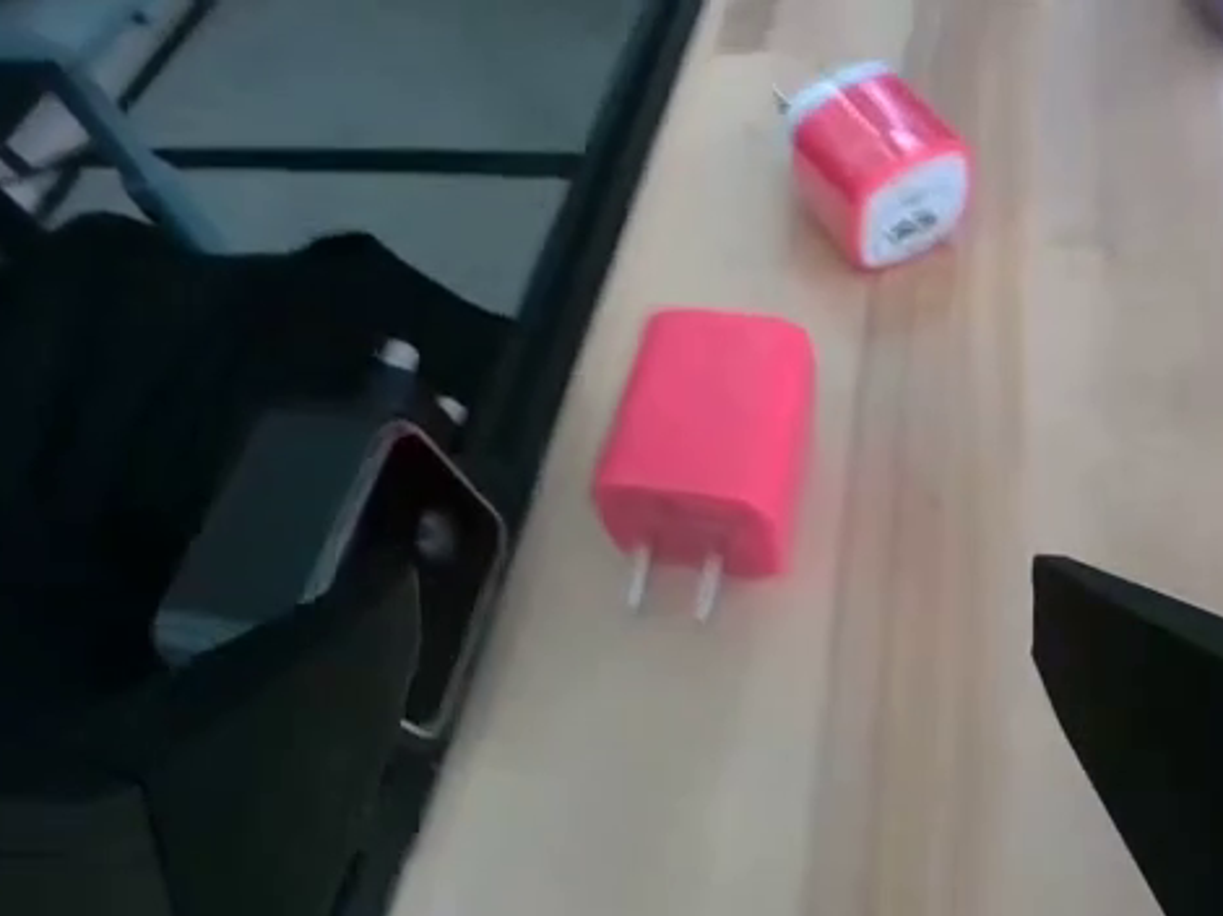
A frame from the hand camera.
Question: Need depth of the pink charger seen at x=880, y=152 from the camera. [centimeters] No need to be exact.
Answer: About 18 cm

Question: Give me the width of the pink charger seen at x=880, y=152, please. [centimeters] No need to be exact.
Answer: About 3 cm

